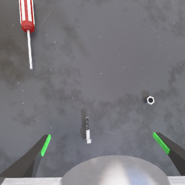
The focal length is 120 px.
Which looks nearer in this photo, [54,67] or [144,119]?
[54,67]

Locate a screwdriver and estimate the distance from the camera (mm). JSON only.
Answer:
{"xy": [27, 22], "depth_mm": 165}

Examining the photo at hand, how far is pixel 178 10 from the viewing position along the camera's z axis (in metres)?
0.259

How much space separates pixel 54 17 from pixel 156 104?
0.750 ft

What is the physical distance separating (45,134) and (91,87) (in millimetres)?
98

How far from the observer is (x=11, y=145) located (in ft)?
0.511

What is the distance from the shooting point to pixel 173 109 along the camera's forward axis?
0.224 m

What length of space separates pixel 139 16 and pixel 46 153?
0.942 ft

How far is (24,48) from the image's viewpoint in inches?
6.96

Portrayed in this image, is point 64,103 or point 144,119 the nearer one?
point 64,103

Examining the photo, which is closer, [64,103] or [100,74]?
[64,103]

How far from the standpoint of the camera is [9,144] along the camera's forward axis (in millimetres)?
155

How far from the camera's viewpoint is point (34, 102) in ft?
0.557

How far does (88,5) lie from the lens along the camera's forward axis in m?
0.212

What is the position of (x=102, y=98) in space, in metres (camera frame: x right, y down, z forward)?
(0.015, 0.010, 0.195)

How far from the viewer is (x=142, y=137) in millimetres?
202

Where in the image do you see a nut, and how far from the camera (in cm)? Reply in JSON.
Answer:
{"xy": [151, 99], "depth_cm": 21.2}

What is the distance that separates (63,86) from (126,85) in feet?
0.346

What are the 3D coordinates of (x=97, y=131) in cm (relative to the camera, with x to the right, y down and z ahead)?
(0.8, 6.0, 18.6)

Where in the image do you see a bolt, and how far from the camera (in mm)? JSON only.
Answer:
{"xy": [87, 131], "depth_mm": 175}
